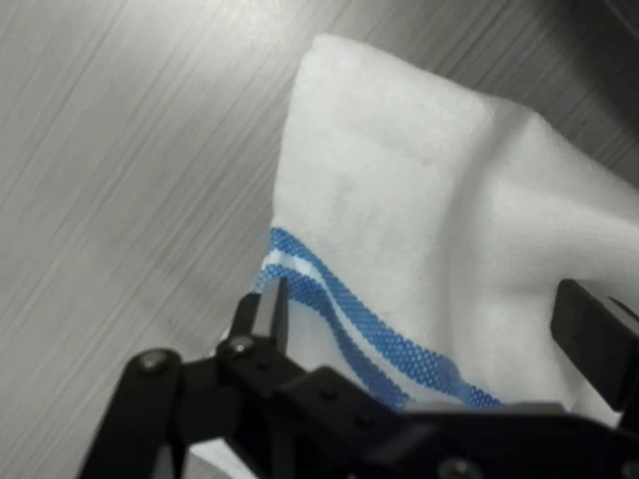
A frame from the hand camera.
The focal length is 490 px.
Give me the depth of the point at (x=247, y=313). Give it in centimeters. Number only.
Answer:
13.5
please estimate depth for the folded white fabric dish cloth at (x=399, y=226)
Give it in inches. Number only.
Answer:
5.9
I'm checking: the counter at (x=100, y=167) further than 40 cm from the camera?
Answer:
No.
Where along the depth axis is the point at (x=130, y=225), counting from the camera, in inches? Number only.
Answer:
7.7
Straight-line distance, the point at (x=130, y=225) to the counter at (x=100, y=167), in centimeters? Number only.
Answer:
2.5
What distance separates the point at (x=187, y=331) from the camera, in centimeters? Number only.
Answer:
20.1
